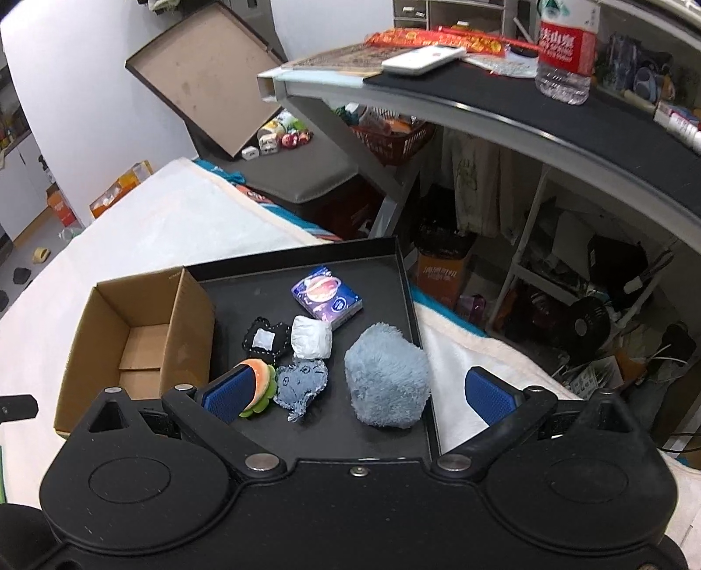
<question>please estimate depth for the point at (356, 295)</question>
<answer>36.0 cm</answer>
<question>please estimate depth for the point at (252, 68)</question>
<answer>71.0 cm</answer>
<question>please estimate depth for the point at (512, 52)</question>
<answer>34.3 cm</answer>
